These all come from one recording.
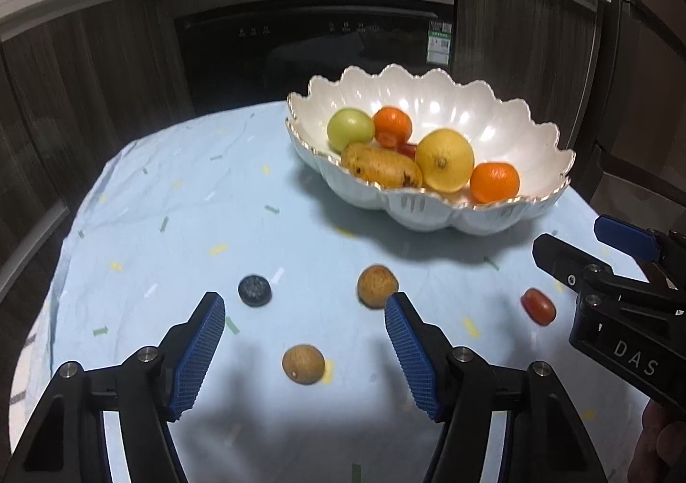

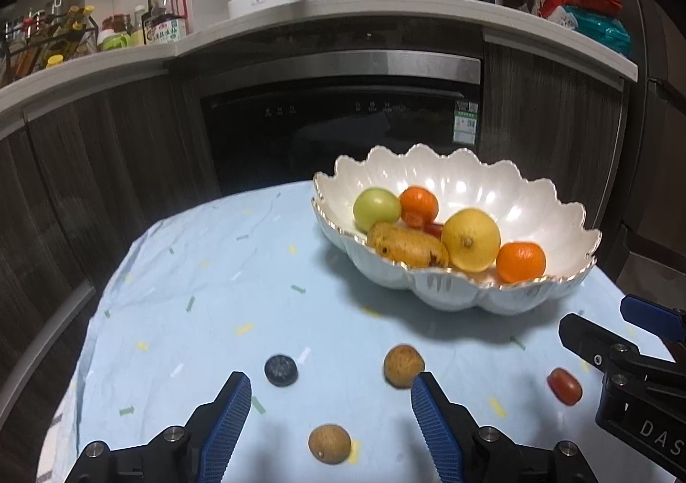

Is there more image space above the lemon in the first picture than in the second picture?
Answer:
no
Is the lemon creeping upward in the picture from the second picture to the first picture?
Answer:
yes
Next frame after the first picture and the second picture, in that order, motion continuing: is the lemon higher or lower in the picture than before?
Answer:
lower
